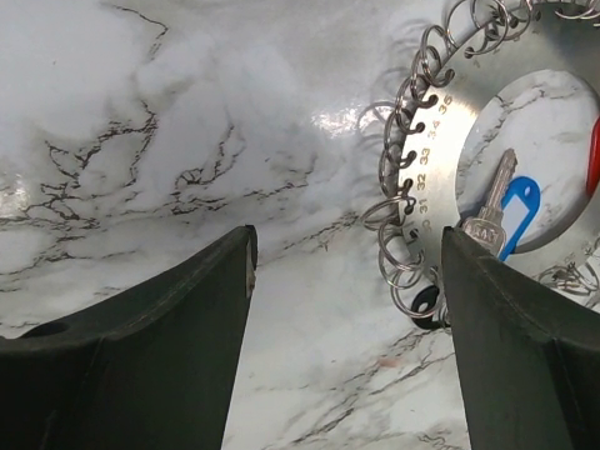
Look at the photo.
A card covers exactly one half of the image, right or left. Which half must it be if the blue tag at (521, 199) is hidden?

right

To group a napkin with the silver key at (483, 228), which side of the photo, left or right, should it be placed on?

right

